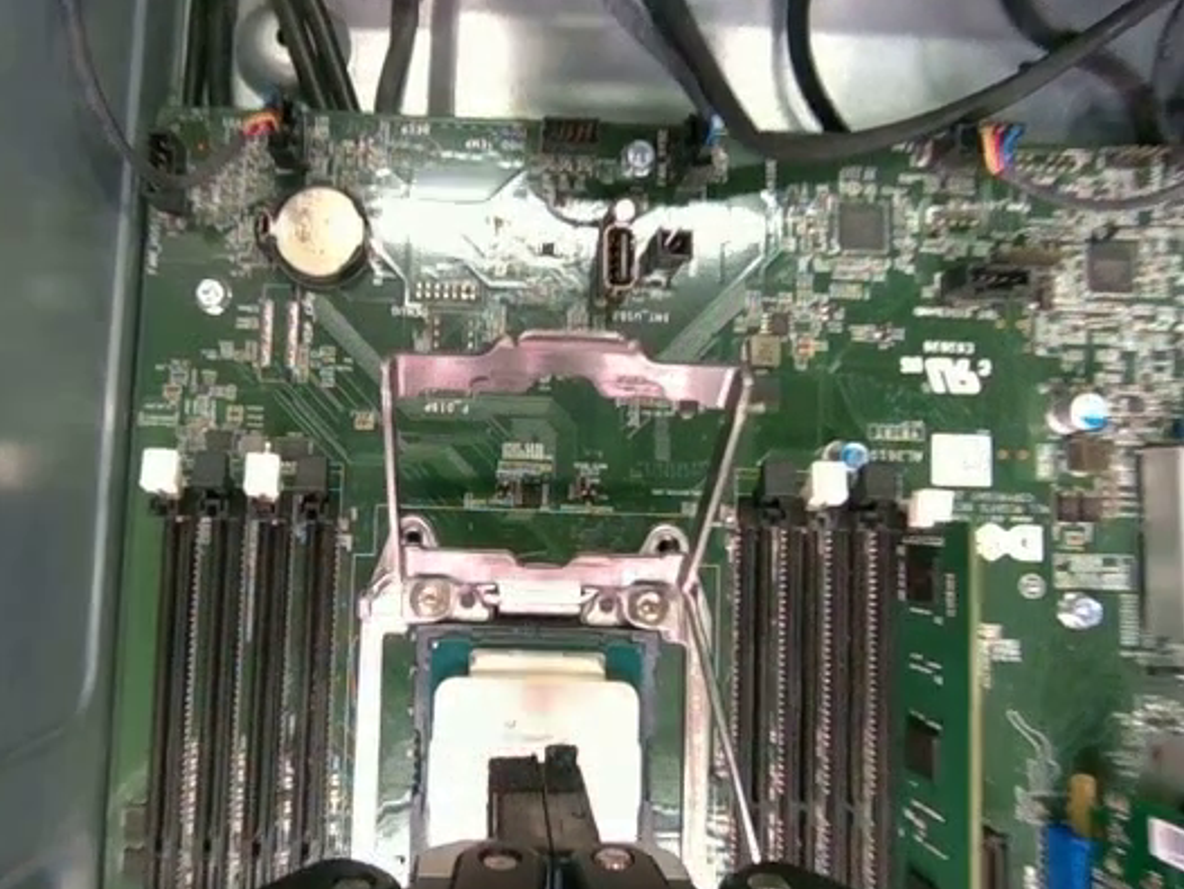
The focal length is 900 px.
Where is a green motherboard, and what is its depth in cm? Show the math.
Location: (957, 356)
Opposite edges: (127, 531), (1140, 538)
Span in the image = √((1140 − 127)² + (538 − 531)²) = 1013 px
Physical span ≈ 22.5 cm
Distance = focal length × physical span ÷ span in the image = 900 × 22.5 ÷ 1013 = 20.0 cm
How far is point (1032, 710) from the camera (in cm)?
19.5
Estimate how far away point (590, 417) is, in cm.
19.9
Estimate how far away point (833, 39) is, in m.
0.221
